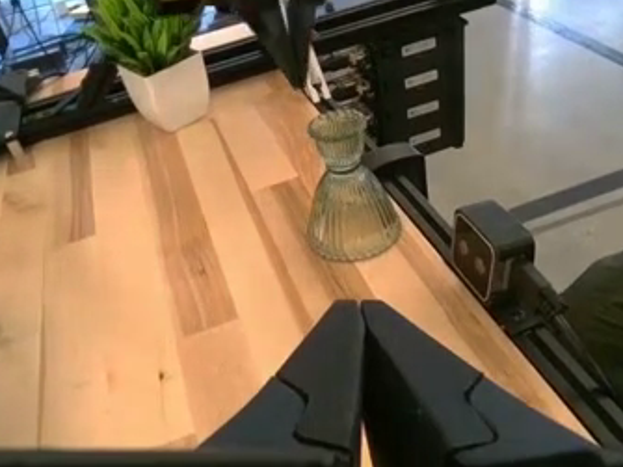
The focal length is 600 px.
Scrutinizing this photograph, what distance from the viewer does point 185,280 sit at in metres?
0.485

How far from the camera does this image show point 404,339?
8.8 cm

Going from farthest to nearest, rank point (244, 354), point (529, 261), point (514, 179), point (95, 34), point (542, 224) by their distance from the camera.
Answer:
point (514, 179) → point (542, 224) → point (95, 34) → point (244, 354) → point (529, 261)

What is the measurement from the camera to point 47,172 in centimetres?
67.9

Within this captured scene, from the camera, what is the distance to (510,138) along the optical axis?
7.817 feet

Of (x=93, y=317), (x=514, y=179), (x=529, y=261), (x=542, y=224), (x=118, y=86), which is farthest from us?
(x=514, y=179)

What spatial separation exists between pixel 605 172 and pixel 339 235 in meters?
1.945

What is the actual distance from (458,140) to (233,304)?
0.615 meters

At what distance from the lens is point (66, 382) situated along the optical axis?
41.7cm

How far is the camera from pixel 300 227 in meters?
0.514

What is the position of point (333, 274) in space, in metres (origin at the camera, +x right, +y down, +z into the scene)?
(0.017, 0.031, 0.458)

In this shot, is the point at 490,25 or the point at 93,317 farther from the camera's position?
the point at 490,25

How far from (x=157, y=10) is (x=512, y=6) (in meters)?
3.497

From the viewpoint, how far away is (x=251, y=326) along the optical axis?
42.8 centimetres

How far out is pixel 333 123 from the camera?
43.2cm

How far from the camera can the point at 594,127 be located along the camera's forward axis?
2.343 m

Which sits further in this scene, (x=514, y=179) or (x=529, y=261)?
(x=514, y=179)

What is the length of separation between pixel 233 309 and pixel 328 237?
9.3cm

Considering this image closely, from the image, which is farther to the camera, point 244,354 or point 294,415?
point 244,354

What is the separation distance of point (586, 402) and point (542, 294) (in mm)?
63

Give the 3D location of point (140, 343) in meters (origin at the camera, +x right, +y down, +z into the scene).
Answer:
(-0.124, 0.079, 0.435)

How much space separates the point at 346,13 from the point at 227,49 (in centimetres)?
18.6

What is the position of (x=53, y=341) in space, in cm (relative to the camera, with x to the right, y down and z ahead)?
(-19.5, 8.1, 45.2)
